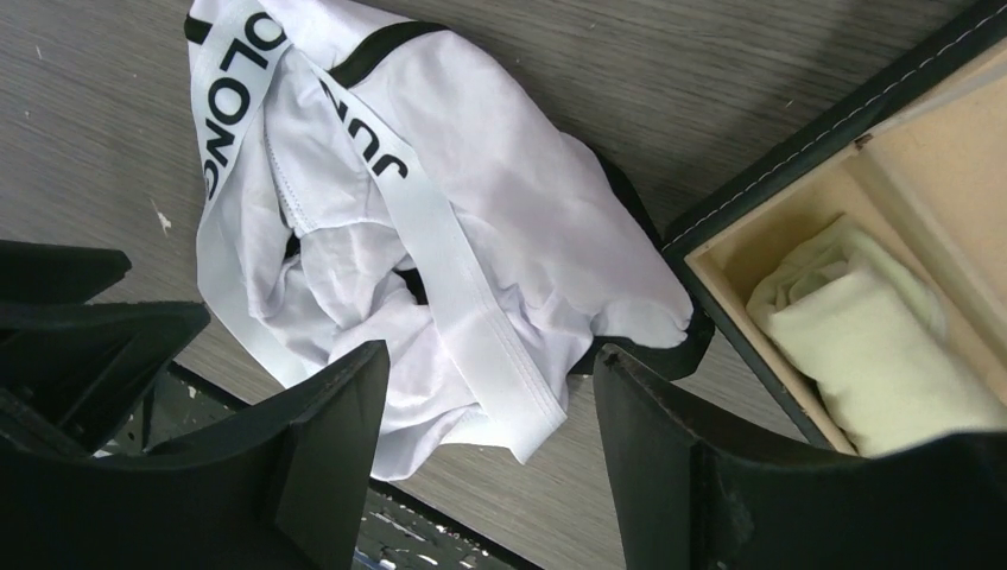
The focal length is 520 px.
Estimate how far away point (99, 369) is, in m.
0.211
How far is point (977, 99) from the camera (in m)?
0.167
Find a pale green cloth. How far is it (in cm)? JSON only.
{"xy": [848, 314], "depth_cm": 15.6}
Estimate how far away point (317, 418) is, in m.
0.092
